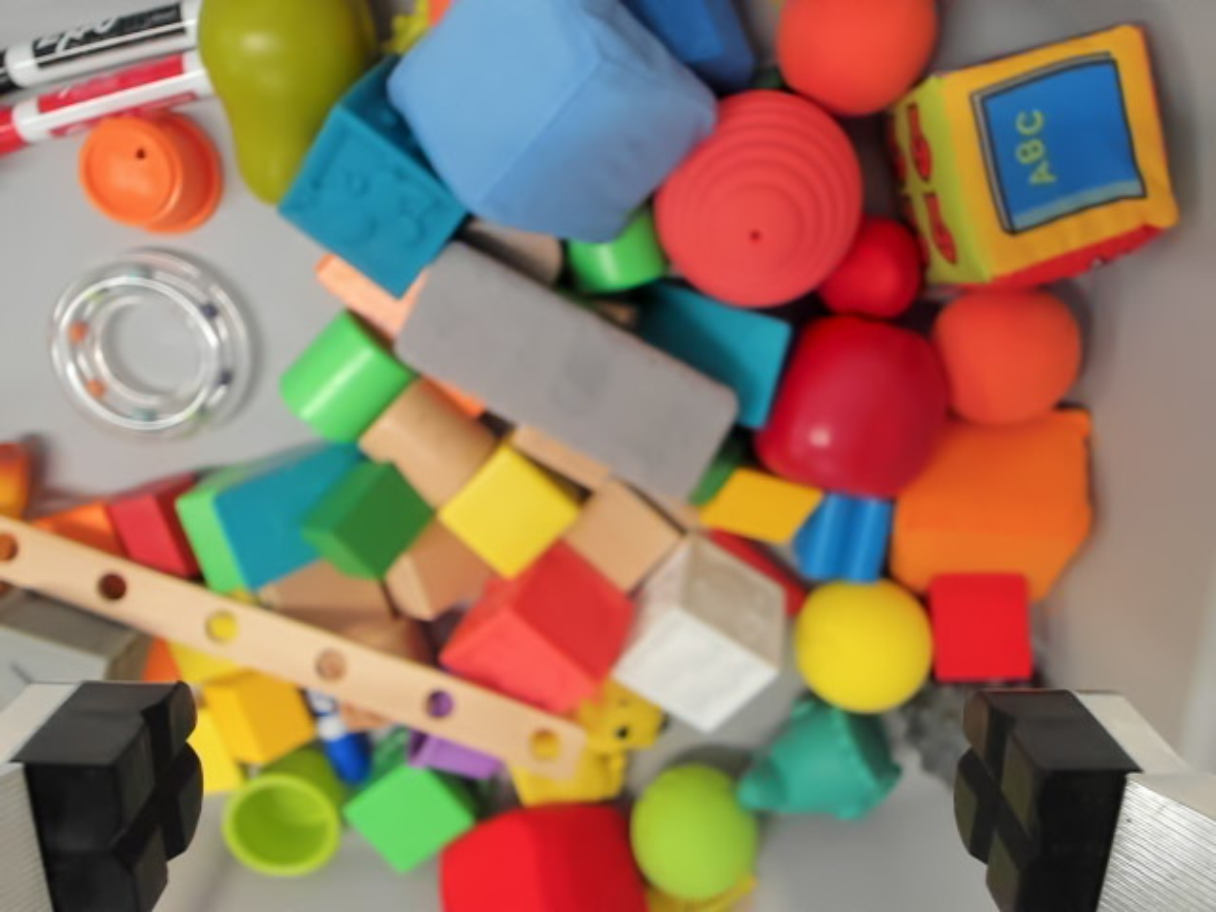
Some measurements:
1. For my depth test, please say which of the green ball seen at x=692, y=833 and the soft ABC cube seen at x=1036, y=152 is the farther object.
The green ball
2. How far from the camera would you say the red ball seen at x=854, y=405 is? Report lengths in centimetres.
38.3 centimetres
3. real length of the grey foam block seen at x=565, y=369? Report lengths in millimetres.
127 millimetres
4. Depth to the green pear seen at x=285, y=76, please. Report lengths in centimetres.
35.7 centimetres
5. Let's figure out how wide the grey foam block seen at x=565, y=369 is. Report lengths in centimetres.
4.9 centimetres
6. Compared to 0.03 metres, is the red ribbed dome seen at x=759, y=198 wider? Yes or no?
Yes
